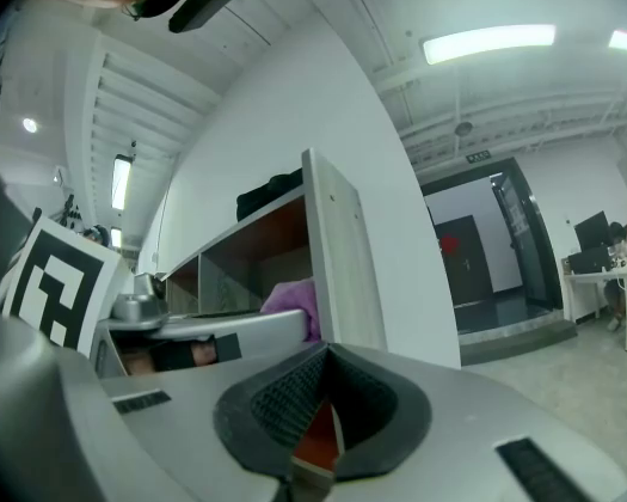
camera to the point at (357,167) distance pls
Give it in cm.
The camera is 28.9 cm from the point at (357,167).
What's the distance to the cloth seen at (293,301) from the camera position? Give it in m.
Close to 0.140 m.
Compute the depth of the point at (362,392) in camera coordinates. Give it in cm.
6.9 cm.
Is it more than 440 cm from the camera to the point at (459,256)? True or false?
False
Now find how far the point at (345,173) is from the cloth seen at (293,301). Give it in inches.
roughly 9.9 in
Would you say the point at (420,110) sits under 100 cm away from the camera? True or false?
False
